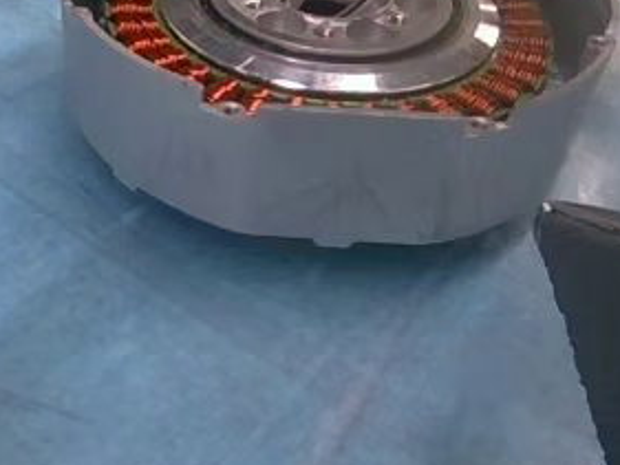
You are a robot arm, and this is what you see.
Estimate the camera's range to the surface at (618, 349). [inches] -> 4
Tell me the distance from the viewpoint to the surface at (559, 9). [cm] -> 17
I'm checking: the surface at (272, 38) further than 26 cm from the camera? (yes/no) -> no
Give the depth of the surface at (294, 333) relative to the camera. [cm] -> 13
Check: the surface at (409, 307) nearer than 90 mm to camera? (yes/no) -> no
